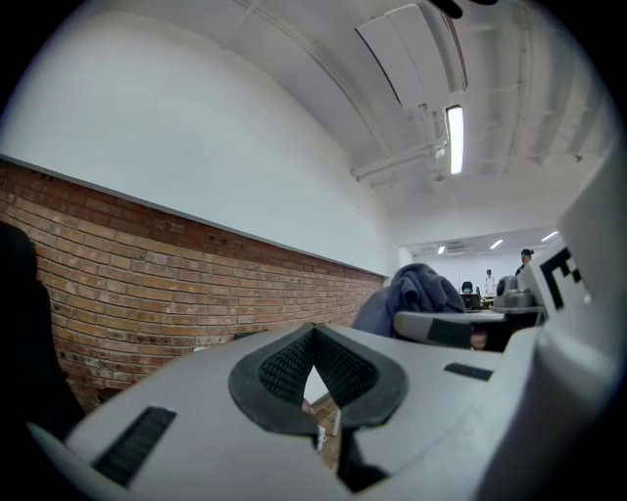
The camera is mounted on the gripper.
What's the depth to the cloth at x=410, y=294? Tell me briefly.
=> The depth is 13.6 cm.
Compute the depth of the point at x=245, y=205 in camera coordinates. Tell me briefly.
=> I'd estimate 80.3 cm.
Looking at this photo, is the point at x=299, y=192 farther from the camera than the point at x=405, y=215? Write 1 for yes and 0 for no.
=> 0
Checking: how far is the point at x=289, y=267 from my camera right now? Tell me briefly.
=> Approximately 118.4 cm.
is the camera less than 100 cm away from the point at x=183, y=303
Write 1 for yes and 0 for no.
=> 1
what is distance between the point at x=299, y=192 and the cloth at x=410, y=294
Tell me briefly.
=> 117.7 cm
